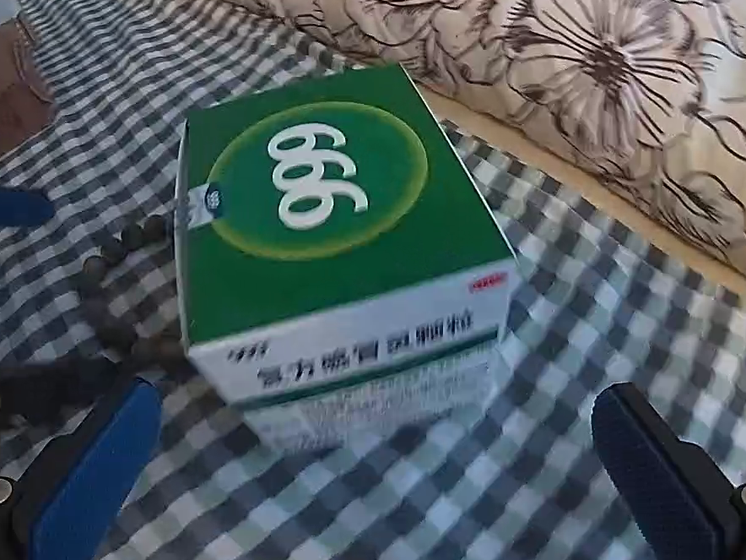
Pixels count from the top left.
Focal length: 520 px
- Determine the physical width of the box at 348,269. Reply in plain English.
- Around 7.4cm, I'd say.
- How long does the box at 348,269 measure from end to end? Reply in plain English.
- 11.4cm, roughly.
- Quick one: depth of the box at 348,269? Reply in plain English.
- Its depth is about 11.3cm.
